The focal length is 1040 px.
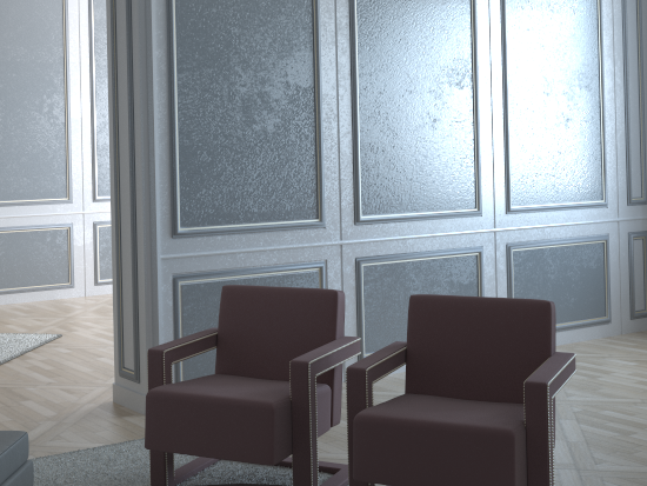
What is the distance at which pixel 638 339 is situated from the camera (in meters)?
6.14

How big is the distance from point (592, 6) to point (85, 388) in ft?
11.5

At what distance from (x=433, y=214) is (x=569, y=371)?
7.19 ft

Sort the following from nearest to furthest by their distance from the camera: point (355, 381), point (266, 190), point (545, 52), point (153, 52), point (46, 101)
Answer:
point (355, 381) < point (153, 52) < point (266, 190) < point (545, 52) < point (46, 101)

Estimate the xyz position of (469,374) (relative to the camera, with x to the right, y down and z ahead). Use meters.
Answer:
(0.45, 0.40, 3.33)

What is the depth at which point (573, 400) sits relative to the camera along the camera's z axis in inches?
185

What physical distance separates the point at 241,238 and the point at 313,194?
443 millimetres

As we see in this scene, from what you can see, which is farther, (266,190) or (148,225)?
(266,190)

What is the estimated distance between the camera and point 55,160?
7.90 m

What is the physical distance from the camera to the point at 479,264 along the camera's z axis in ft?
18.2

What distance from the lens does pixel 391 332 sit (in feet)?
17.1

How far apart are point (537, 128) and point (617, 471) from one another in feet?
8.23

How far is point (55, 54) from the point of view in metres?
7.85

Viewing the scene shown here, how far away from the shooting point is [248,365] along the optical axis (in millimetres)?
3649

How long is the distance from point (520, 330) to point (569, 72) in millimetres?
3012

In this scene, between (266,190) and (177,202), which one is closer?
(177,202)

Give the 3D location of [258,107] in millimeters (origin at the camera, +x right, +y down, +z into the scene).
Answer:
(-293, -609, 4670)

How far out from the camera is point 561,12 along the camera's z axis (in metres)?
5.87

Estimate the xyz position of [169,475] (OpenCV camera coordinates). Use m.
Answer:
(-0.50, 0.75, 3.44)

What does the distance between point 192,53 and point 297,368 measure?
1.79 metres

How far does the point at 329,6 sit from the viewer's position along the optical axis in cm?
489

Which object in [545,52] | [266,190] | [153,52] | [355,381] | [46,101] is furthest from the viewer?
[46,101]
